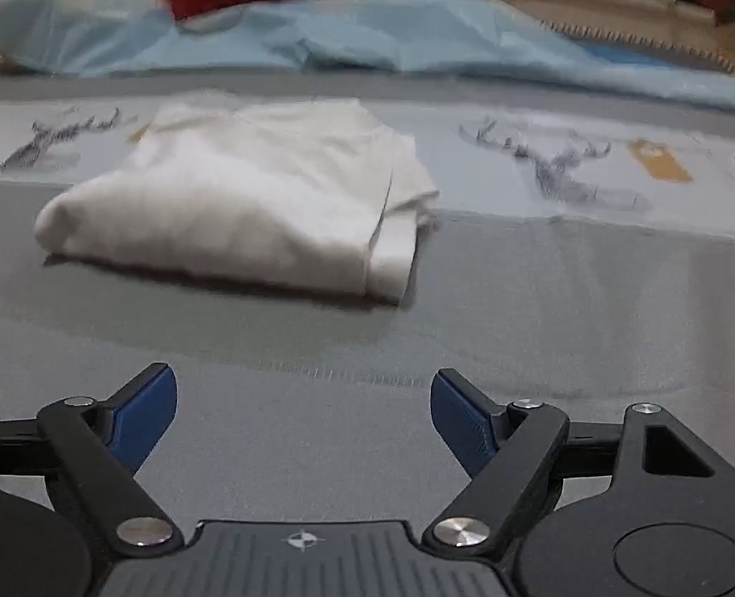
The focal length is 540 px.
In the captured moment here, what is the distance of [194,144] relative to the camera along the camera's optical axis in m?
0.458

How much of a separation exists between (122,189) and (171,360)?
0.142m

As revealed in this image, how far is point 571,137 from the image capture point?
2.016ft

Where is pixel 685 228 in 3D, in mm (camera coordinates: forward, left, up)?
(436, -299, 57)

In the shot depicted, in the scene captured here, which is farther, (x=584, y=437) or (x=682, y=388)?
(x=682, y=388)

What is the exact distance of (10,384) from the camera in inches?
10.52

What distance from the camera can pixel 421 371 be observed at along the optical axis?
0.981 feet

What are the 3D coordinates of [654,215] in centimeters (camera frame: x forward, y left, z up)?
(45.4, -27.4, 7.1)

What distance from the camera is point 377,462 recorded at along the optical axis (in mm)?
248

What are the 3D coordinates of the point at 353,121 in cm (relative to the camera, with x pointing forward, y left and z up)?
(47.5, 1.1, 16.1)

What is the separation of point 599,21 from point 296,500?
1.509 metres

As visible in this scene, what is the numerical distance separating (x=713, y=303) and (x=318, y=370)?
0.293 m

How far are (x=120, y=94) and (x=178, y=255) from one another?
59.0 centimetres

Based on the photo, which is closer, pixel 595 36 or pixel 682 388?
pixel 682 388

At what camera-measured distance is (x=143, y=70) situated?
894mm

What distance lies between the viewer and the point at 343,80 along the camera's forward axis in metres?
0.803

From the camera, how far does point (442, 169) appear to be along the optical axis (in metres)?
0.520

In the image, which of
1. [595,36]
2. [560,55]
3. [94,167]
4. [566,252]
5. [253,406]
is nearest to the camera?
[253,406]

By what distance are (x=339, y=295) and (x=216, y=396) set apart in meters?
0.112

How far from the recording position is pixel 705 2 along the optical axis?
1200 mm

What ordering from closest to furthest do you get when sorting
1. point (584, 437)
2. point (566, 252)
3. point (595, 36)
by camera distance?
1. point (584, 437)
2. point (566, 252)
3. point (595, 36)

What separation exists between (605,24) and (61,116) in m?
1.374
